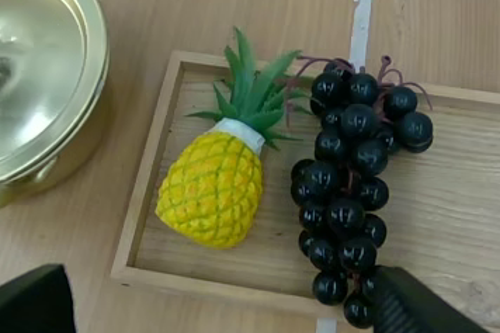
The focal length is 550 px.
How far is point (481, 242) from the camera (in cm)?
34.2
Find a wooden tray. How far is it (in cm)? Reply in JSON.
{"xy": [466, 215], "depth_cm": 34.9}
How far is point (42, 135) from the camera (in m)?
0.308
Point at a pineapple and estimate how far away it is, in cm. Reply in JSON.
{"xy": [211, 190], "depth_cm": 30.0}
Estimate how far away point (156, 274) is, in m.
0.326
